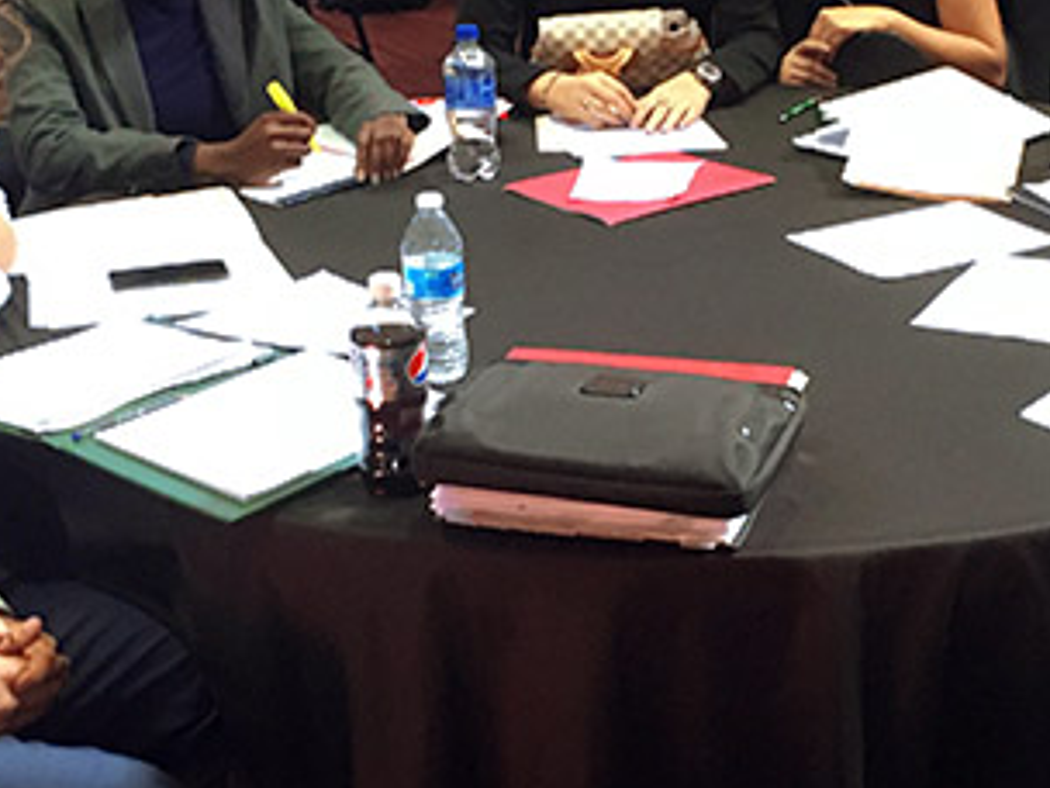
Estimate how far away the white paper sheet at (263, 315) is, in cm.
234.2
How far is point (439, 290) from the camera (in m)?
2.238
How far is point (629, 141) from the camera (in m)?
3.094
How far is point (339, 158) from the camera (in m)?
2.957
